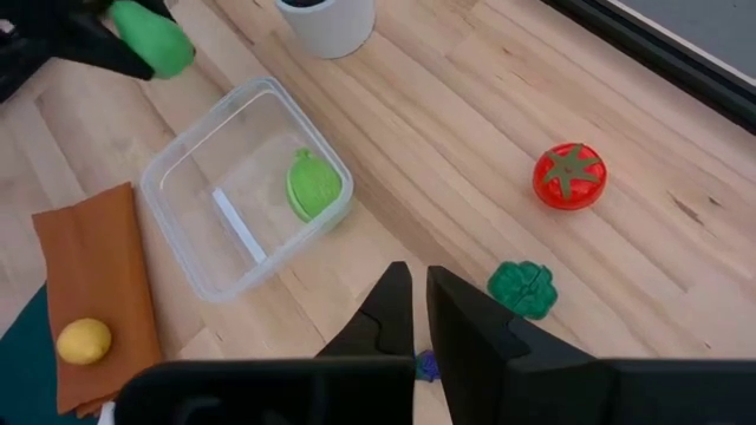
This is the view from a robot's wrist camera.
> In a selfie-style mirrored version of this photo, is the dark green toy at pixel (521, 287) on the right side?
no
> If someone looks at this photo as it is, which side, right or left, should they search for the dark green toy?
right
